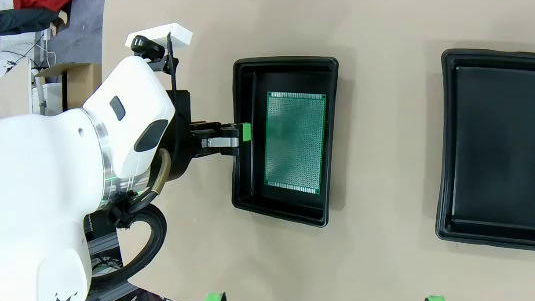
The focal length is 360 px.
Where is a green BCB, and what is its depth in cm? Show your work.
Location: (295, 140)
Edge pixels: (291, 189), (297, 93)
Size in pixels = sqrt((297 - 291)**2 + (189 - 93)**2) = 96 px
Actual size ~ 12.1 cm
Depth = focal length * actual size / size in pixels = 360 * 12.1 / 96 = 45.4 cm
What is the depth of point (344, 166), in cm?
41.3
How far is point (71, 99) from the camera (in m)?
1.46
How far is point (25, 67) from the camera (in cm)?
100.3
